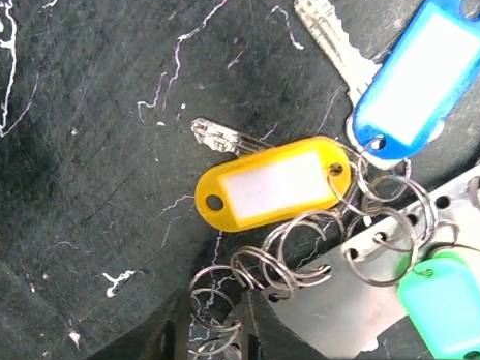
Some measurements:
Question: Reading the scene right to left like a line of text, which comes first, the yellow-tagged key near (262, 188) or the green key near (441, 295)?
Answer: The green key

Question: On a slide of this picture viewed from its printed side, which way from the blue-tagged key near (408, 93) is the yellow-tagged key near (262, 188), right or left?
Answer: Left

Question: Which way, left or right, should the robot turn its wrist to bring the blue-tagged key near (408, 93) to the middle of the picture?
Answer: Right

Question: If the camera were rotated 180 degrees about its viewing axis, would the green key near (441, 295) appear to the left of the gripper?
Answer: Yes

